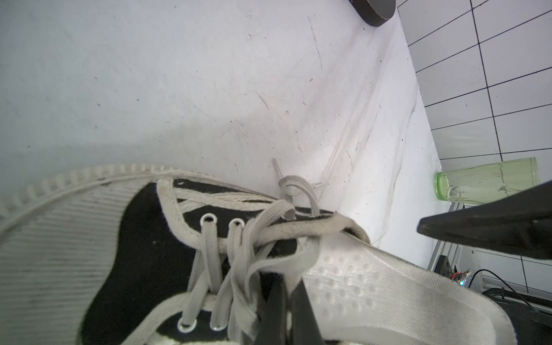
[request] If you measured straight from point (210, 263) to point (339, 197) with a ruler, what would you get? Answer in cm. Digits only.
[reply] 18.1
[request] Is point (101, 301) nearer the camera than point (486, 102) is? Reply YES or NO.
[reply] YES.
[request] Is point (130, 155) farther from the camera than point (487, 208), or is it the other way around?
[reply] point (130, 155)
